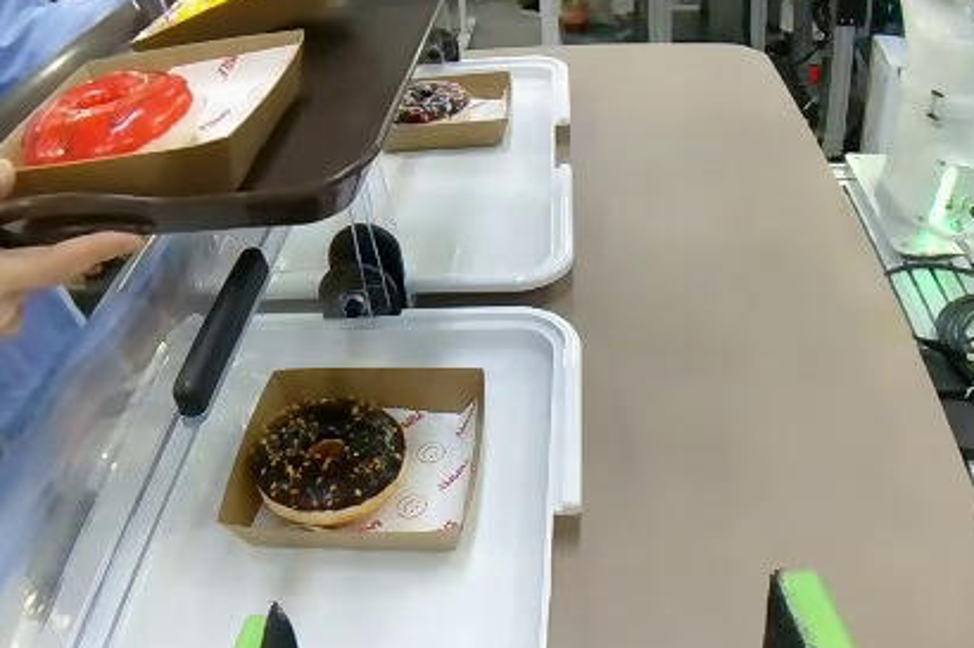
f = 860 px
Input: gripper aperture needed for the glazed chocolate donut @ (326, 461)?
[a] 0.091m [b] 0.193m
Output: a
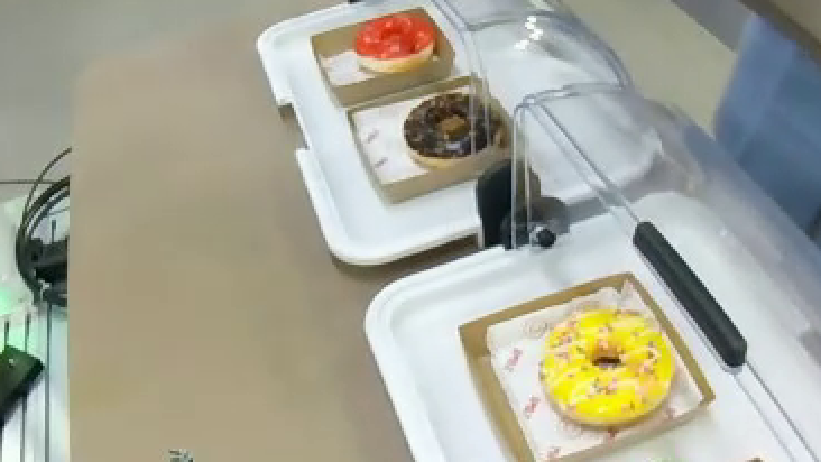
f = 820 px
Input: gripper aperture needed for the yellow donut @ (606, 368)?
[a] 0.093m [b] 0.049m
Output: a
